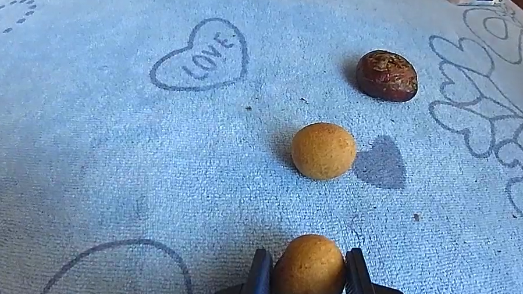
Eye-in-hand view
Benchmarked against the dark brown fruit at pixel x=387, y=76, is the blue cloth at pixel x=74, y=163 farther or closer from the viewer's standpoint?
closer
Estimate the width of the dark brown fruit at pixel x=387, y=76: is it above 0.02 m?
Yes
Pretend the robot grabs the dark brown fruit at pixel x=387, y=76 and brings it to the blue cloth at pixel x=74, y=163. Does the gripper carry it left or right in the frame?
left
